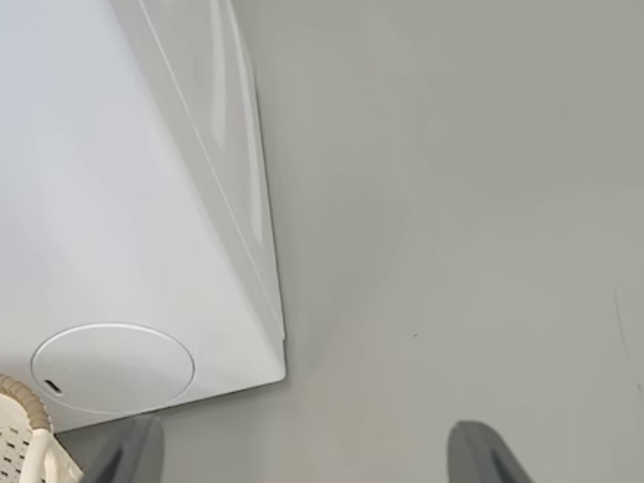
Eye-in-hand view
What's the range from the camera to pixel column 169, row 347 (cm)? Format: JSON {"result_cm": 44.8}
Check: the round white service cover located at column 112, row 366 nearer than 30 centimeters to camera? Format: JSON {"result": false}
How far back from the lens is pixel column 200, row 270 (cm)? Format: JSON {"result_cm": 40.0}
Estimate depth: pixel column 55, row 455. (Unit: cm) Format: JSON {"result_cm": 36.0}
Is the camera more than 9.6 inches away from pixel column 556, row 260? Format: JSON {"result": true}
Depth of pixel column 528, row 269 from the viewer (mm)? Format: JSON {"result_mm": 531}
